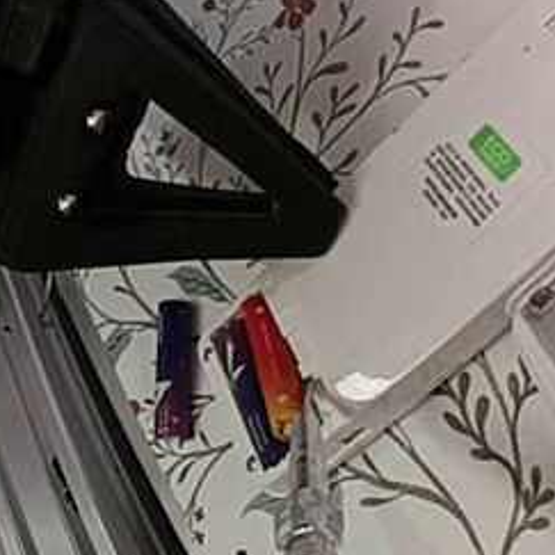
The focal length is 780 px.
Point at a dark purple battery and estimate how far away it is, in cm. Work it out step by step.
Location: (177, 311)
Endpoints: (173, 437), (178, 300)
Apparent size = sqrt((178 - 173)**2 + (437 - 300)**2) = 137 px
True size ~ 4.2 cm
Distance = focal length * true size / apparent size = 780 * 4.2 / 137 = 23.9 cm
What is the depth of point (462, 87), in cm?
18.2
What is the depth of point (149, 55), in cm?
16.2
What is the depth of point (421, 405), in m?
0.180
